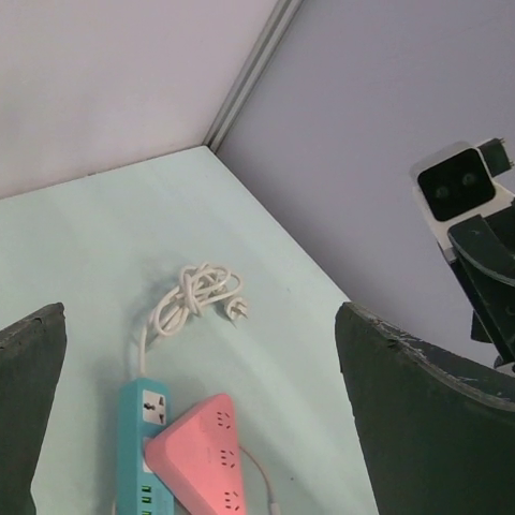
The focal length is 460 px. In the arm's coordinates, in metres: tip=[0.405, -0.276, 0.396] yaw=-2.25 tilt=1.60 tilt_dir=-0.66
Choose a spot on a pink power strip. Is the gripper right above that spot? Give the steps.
Pink power strip: pixel (192, 456)
Spot straight below the gripper: below the image
Gap right in the image ≈ 0.128 m
Gap up in the image ≈ 0.078 m
Image right, in the arm's axes = (cos(yaw), sin(yaw)) = (cos(-2.25), sin(-2.25)) = (-0.628, -0.778)
Image up, in the arm's axes = (-sin(yaw), cos(yaw)) = (0.778, -0.628)
Move = gap right * image right + gap up * image up = 0.128 * (-0.628, -0.778) + 0.078 * (0.778, -0.628) = (-0.020, -0.149) m
Target = tip + move = (0.405, -0.276) + (-0.020, -0.149) = (0.385, -0.425) m
Distance to move = sqrt((-0.020)^2 + (-0.149)^2) = 0.150 m
Lined up (within 0.02 m)? 0.150 >= 0.02, so no
